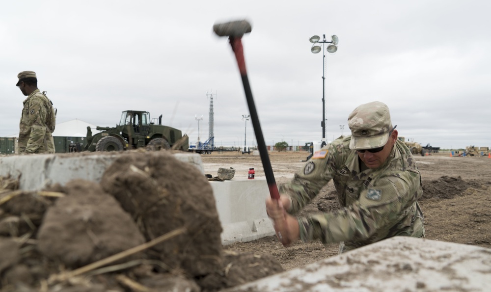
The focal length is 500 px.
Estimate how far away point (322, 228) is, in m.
2.102
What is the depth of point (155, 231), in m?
1.575
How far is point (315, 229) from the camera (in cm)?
210.2
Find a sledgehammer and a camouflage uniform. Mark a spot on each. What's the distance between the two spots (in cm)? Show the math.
Sledgehammer: at (238, 49), depth ≈ 194.5 cm
Camouflage uniform: at (359, 196), depth ≈ 258.8 cm
Difference across the image ≈ 88.7 cm
Depth difference = 258.8 - 194.5 = 64.3 cm
Straight-line distance = sqrt(difference across the image^2 + depth difference^2) = sqrt(88.7^2 + 64.3^2) = 109.6 cm
